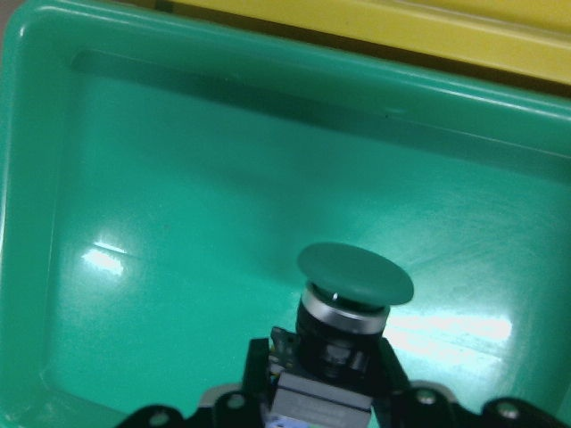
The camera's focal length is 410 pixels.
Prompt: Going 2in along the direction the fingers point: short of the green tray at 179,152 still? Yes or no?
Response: yes

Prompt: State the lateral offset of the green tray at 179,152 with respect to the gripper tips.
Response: left: 7.0cm

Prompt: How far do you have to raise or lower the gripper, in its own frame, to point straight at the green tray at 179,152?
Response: up: 8.4cm

